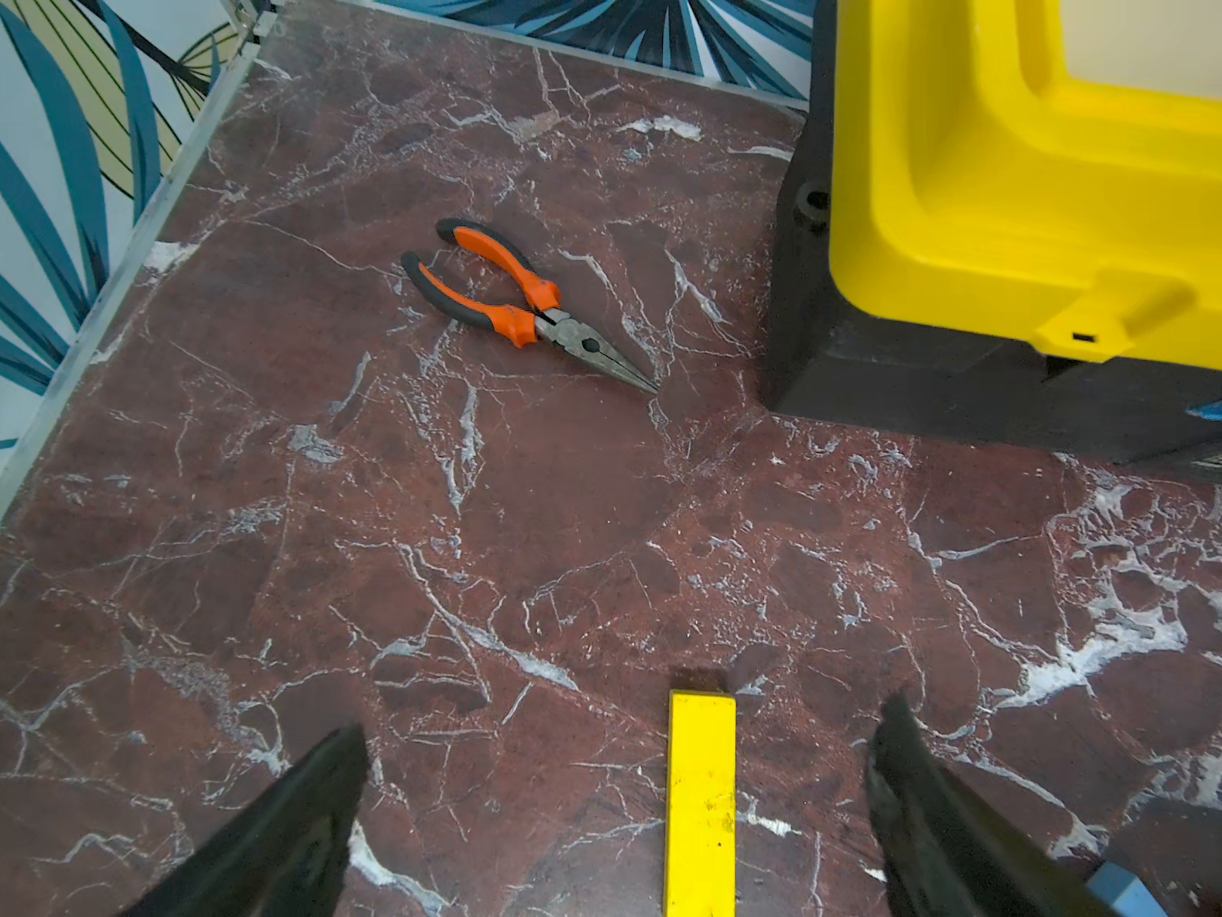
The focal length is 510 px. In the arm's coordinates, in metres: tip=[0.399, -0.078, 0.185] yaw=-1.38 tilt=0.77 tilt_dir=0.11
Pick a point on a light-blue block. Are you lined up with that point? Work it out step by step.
Light-blue block: pixel (1115, 883)
Going straight down, the gripper lands at: (587, 671)
Error right in the picture ≈ 0.237 m
Error up in the picture ≈ -0.085 m
Picture right, in the arm's axes = (cos(yaw), sin(yaw)) = (cos(-1.38), sin(-1.38)) = (0.190, -0.982)
Picture up, in the arm's axes = (-sin(yaw), cos(yaw)) = (0.982, 0.190)
Move = error right * picture right + error up * picture up = 0.237 * (0.190, -0.982) + (-0.085) * (0.982, 0.190) = (-0.038, -0.249) m
Goal = tip + move = (0.399, -0.078) + (-0.038, -0.249) = (0.361, -0.327) m
Distance to move = sqrt((-0.038)^2 + (-0.249)^2) = 0.252 m
Lined up (within 0.02 m)? 0.252 >= 0.02, so no
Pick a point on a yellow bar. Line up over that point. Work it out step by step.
Yellow bar: pixel (703, 714)
Going straight down, the gripper lands at: (587, 671)
Error right in the picture ≈ 0.054 m
Error up in the picture ≈ -0.017 m
Picture right, in the arm's axes = (cos(yaw), sin(yaw)) = (cos(-1.38), sin(-1.38)) = (0.190, -0.982)
Picture up, in the arm's axes = (-sin(yaw), cos(yaw)) = (0.982, 0.190)
Move = error right * picture right + error up * picture up = 0.054 * (0.190, -0.982) + (-0.017) * (0.982, 0.190) = (-0.006, -0.056) m
Goal = tip + move = (0.399, -0.078) + (-0.006, -0.056) = (0.393, -0.134) m
Distance to move = sqrt((-0.006)^2 + (-0.056)^2) = 0.056 m
Lined up already (within 0.02 m)? 0.056 >= 0.02, so no
